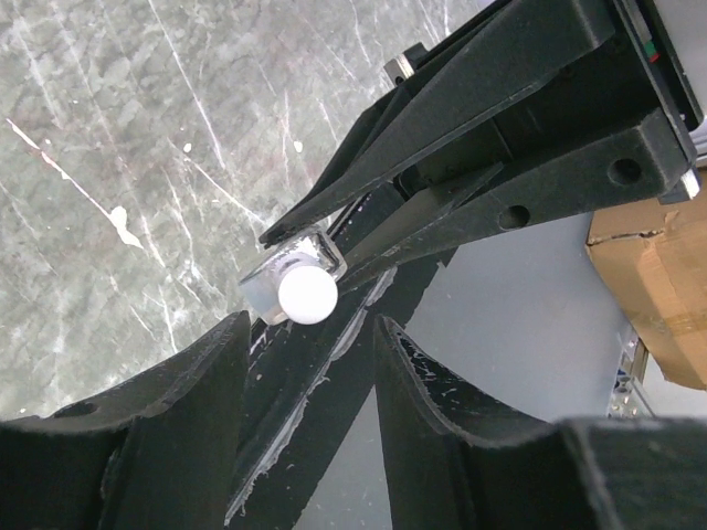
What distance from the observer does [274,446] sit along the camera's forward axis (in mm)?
369

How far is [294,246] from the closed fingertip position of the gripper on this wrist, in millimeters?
27

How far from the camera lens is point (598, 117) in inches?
5.40

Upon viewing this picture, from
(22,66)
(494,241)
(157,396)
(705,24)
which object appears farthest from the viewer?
(494,241)

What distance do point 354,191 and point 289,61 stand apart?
13.51 inches

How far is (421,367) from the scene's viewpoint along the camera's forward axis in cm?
10.0

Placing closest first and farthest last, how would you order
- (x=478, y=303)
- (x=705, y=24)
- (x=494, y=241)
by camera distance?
1. (x=705, y=24)
2. (x=478, y=303)
3. (x=494, y=241)

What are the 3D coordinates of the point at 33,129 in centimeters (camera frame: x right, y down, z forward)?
(-21.2, -9.0, 30.4)

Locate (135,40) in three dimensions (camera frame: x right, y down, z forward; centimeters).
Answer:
(-16.8, -17.3, 35.8)

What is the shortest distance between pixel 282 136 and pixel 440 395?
38.0cm

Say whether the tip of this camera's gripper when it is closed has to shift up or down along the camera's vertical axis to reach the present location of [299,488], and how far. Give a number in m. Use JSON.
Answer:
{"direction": "down", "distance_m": 0.160}

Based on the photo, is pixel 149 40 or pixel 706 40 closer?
pixel 706 40

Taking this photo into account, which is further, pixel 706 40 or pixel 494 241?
pixel 494 241

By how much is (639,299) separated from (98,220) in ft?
2.471

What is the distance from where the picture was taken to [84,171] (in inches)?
12.57

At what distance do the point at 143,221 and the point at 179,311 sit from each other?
71 mm

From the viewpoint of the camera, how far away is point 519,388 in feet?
1.921

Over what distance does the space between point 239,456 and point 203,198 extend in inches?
7.90

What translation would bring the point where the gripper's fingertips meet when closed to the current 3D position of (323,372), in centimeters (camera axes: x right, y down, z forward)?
(-1.4, 7.4, 25.9)

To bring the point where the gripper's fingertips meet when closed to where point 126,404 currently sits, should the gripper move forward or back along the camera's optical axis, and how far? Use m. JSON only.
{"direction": "back", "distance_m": 0.074}

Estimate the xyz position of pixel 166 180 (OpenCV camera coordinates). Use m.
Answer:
(-0.142, -0.064, 0.355)

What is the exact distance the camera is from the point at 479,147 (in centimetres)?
15.9

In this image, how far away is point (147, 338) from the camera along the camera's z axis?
1.074 feet

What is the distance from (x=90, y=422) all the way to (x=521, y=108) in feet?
0.458

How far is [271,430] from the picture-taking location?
0.371 meters

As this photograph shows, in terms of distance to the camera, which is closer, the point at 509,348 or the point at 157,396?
the point at 157,396

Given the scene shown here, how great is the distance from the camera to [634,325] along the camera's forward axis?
81.0cm
